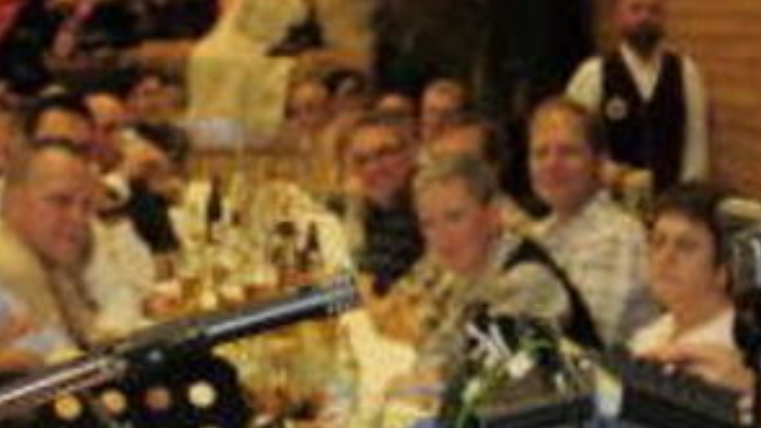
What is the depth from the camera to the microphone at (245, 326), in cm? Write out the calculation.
Opposite edges: (105, 354), (358, 294)
True size parallel to the image plane ≈ 23.7 cm
Apparent size = √((358 - 105)² + (354 - 294)²) = 260 px
Focal length ≈ 2170 px
Distance = focal length × true size / apparent size = 2170 × 23.7 / 260 = 197.8 cm
